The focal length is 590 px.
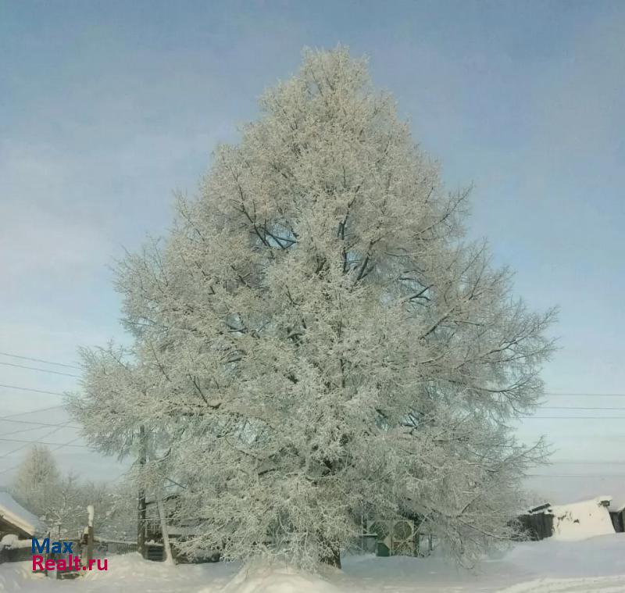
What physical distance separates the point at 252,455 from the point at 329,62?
802cm

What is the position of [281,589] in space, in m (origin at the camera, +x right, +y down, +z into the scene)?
(-0.40, 3.83, 7.68)

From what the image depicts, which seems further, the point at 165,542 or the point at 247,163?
the point at 165,542

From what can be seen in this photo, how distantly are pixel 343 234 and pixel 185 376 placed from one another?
12.6 feet

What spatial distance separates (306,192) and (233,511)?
5.60 metres

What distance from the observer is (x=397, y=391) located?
28.1 ft

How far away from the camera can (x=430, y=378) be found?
1034 centimetres

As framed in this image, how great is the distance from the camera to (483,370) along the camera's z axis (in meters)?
10.3

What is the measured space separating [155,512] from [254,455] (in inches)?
254

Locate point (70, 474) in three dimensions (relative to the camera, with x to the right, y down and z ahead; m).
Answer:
(-15.39, 11.34, 37.34)

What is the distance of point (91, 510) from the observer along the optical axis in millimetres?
14055

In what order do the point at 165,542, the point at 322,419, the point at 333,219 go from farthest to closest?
the point at 165,542
the point at 333,219
the point at 322,419

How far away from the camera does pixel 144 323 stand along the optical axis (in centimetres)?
1154

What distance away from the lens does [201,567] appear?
13961mm

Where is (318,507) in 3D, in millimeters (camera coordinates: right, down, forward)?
(83, 3005, 8359)

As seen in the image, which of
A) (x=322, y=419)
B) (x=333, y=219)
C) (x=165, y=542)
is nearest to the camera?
(x=322, y=419)

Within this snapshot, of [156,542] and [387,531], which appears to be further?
[156,542]

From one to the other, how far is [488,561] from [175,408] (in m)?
8.42

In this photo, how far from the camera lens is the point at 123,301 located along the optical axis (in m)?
11.5

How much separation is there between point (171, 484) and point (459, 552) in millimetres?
5187

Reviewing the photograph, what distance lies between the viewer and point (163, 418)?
29.3ft

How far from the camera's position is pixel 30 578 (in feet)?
44.1

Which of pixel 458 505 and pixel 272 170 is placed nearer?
pixel 458 505
